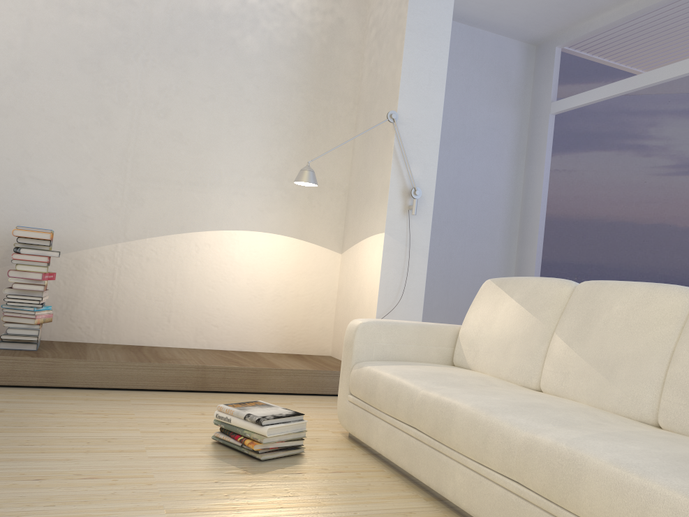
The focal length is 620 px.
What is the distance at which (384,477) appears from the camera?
7.91ft

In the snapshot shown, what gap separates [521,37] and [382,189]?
3.61 metres

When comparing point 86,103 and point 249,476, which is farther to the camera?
point 86,103

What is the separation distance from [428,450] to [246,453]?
0.76 metres

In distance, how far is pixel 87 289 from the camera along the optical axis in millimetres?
4059

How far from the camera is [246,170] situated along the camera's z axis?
446cm

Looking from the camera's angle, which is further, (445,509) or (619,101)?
(619,101)

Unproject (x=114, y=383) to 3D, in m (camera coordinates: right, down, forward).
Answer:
(-1.28, 0.70, 3.46)

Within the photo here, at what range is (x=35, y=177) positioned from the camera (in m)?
3.94

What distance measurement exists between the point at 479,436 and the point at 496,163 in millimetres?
5162

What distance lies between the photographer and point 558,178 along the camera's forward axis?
9785 mm

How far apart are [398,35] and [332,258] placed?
167cm

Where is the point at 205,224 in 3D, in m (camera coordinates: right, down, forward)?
(-0.98, -0.24, 4.35)

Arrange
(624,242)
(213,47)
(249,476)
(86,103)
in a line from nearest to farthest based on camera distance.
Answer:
(249,476) < (86,103) < (213,47) < (624,242)

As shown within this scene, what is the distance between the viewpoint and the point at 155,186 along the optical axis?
4.22m

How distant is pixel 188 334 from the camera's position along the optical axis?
170 inches

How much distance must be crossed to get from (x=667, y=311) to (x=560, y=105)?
4.78 m

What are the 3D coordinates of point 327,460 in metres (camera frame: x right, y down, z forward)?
(-0.07, 0.83, 2.55)

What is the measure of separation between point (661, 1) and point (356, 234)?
3.52 metres

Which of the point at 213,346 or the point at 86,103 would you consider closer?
the point at 86,103

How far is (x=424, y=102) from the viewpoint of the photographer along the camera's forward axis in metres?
4.21

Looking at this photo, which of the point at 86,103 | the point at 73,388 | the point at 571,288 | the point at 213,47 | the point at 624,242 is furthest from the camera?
the point at 624,242

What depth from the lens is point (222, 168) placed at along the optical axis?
439 cm
